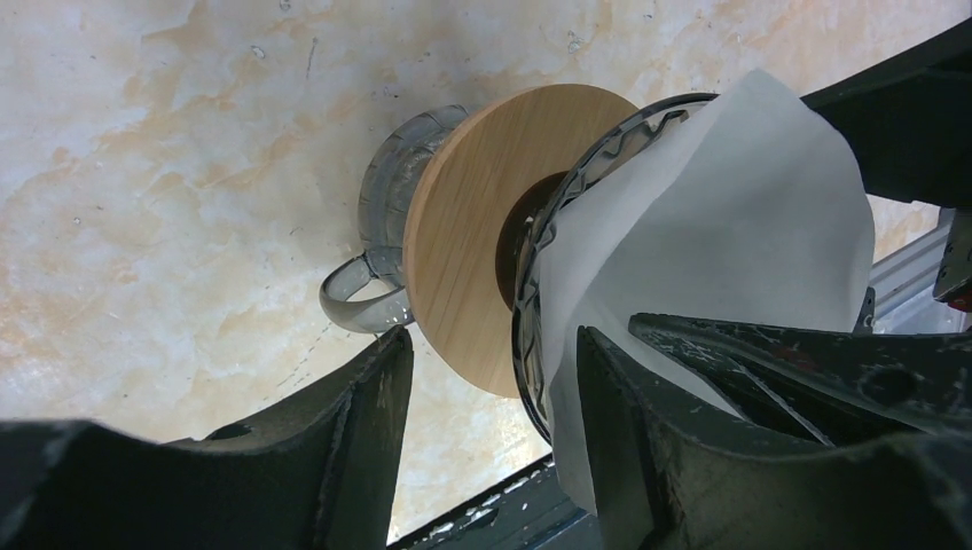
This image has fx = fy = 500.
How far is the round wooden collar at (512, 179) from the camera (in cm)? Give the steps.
Physical size ≈ 9.9 cm
Edges: (440, 354), (552, 85)
Apparent size = √((552 − 440)² + (354 − 85)²) = 291 px
Distance = focal length × physical size ÷ apparent size = 500 × 9.9 ÷ 291 = 17.0 cm
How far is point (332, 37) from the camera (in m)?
0.226
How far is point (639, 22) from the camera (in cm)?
30.0
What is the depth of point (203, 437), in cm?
24.7
